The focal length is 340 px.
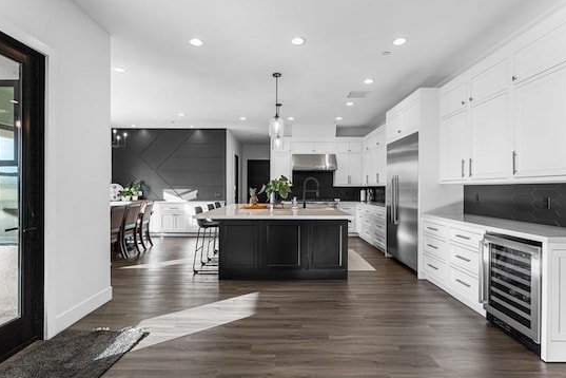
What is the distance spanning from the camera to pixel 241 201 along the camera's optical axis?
11408mm

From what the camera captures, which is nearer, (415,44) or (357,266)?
(415,44)

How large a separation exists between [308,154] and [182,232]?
3762mm

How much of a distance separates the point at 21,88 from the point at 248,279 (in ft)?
10.2

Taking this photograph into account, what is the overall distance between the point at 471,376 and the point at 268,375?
1291 millimetres

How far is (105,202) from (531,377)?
382 centimetres

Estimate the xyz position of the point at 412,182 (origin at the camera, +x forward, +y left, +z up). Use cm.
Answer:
(470, -181, 10)

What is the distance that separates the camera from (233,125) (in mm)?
8379

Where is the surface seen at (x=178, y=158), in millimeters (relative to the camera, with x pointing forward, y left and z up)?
(8817, 2736, 787)

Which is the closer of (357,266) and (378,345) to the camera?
(378,345)

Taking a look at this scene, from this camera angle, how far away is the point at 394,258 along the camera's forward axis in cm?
569

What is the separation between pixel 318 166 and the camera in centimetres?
840

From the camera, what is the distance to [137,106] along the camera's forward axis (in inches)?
257

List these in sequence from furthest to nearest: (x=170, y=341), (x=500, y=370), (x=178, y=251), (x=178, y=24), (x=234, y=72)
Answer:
(x=178, y=251) → (x=234, y=72) → (x=178, y=24) → (x=170, y=341) → (x=500, y=370)

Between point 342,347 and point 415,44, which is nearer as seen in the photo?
point 342,347

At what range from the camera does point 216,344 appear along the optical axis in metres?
2.56

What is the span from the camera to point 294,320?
9.96ft

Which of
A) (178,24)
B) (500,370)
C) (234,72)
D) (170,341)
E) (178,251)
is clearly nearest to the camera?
(500,370)

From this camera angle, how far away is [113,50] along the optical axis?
393cm

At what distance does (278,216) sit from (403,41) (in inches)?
95.8

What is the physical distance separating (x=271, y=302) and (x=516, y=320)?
216 cm

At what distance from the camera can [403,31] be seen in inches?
133

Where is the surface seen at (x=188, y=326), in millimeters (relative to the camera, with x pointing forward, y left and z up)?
(2905, 820, -1189)
